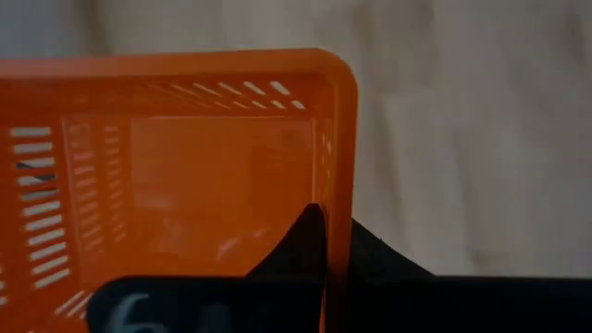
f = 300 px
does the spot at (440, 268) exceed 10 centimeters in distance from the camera Yep
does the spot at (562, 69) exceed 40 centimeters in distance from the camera Nope
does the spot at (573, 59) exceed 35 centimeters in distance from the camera Nope
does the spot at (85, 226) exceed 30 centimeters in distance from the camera Nope
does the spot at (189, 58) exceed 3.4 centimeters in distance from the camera Yep
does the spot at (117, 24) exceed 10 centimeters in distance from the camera Yep
